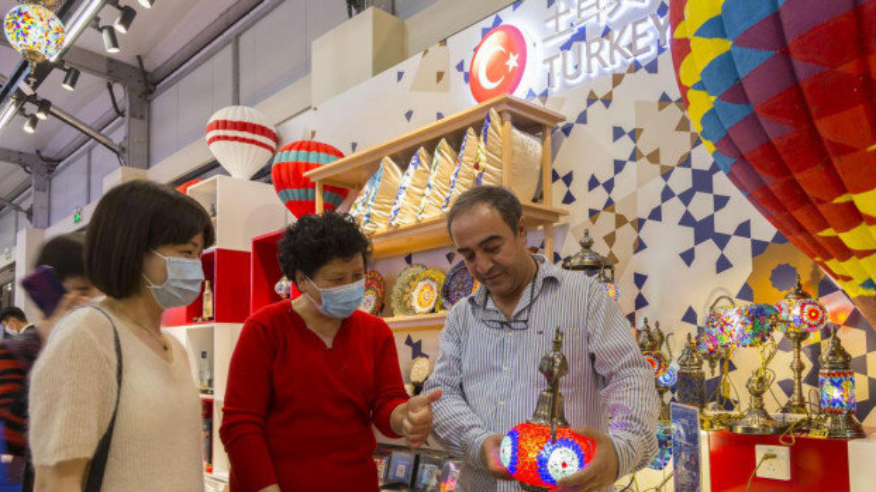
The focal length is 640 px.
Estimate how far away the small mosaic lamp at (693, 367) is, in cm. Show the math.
Opposite edges: (690, 334), (690, 406)
Real span ≈ 23.8 cm
Span in the image = 406 - 334 = 72 px
Depth = focal length × real span / span in the image = 640 × 23.8 / 72 = 211.6 cm
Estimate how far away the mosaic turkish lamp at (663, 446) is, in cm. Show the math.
Opposite edges: (669, 422), (658, 471)
Real span ≈ 16.5 cm
Span in the image = √((669 - 658)² + (471 - 422)²) = 50 px
Depth = focal length × real span / span in the image = 640 × 16.5 / 50 = 211.2 cm
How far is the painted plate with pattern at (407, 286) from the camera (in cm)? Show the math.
Opposite edges: (412, 264), (399, 315)
Real span ≈ 29.1 cm
Span in the image = √((412 - 399)² + (315 - 264)²) = 53 px
Depth = focal length × real span / span in the image = 640 × 29.1 / 53 = 351.4 cm
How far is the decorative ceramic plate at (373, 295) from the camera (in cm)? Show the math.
Opposite edges: (377, 271), (370, 314)
Real span ≈ 25.2 cm
Span in the image = √((377 - 370)² + (314 - 271)²) = 44 px
Depth = focal length × real span / span in the image = 640 × 25.2 / 44 = 366.5 cm
